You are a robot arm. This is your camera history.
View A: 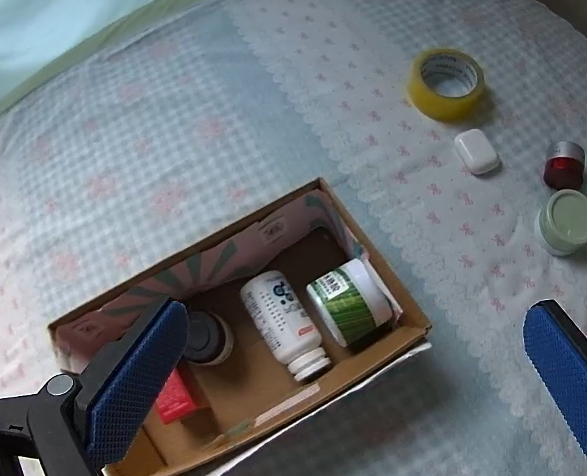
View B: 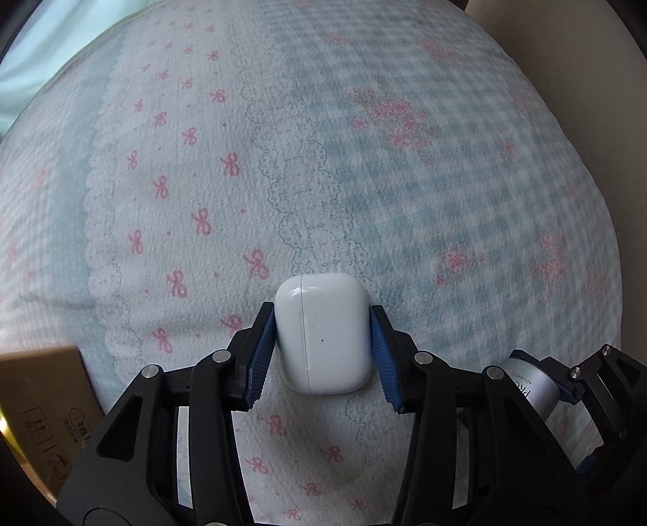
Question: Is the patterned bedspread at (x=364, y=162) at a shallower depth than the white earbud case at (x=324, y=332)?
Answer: Nope.

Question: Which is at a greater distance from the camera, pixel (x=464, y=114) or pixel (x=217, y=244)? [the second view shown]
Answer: Given pixel (x=464, y=114) and pixel (x=217, y=244), the farther one from the lens is pixel (x=464, y=114).

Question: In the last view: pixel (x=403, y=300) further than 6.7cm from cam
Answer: Yep.

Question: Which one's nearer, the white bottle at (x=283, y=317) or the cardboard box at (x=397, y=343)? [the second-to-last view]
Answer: Checking the white bottle at (x=283, y=317) against the cardboard box at (x=397, y=343), the one with less depth is the cardboard box.

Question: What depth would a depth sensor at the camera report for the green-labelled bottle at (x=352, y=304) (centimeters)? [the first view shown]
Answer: The camera is separated from the green-labelled bottle at (x=352, y=304) by 34.6cm.

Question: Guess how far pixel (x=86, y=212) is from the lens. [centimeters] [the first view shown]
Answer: The distance between the camera and pixel (x=86, y=212) comes out to 48.9cm.

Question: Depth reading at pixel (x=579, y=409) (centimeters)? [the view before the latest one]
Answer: The scene depth at pixel (x=579, y=409) is 6.7cm.

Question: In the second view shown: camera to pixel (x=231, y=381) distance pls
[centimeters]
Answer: The depth of pixel (x=231, y=381) is 6.7cm.

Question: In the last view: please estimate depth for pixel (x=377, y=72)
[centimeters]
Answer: In camera coordinates, pixel (x=377, y=72) has a depth of 15.1cm.

